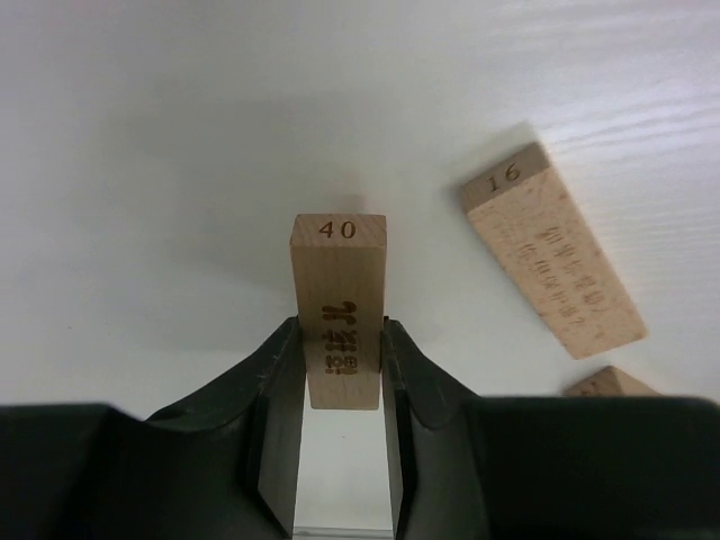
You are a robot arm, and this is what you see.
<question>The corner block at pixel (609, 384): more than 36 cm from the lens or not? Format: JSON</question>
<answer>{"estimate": false}</answer>
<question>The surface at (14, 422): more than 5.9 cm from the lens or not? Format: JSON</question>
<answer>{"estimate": false}</answer>
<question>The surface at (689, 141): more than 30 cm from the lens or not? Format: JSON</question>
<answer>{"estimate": false}</answer>
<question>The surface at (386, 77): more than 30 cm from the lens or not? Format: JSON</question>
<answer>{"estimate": false}</answer>
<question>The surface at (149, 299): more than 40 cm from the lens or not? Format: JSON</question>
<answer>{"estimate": false}</answer>
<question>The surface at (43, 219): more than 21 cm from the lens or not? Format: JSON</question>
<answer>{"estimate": false}</answer>
